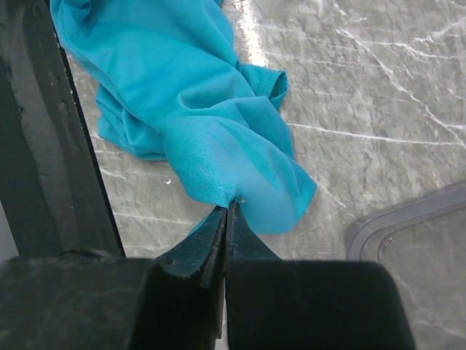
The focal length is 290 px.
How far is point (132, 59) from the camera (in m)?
0.242
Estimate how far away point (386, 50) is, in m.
0.320
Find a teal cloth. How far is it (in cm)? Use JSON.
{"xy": [178, 98], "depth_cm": 20.4}
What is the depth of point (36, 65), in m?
0.317
